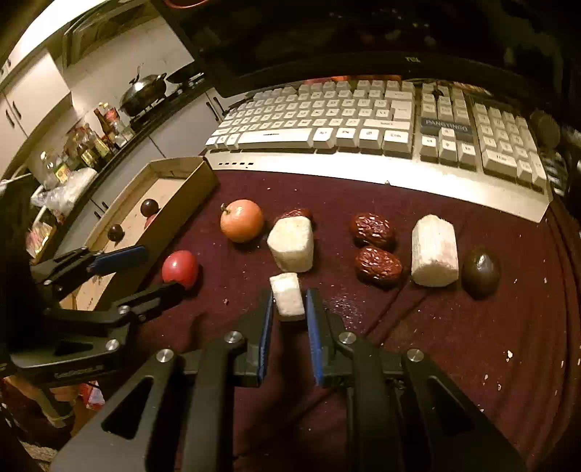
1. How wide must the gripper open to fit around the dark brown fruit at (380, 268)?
1.9 centimeters
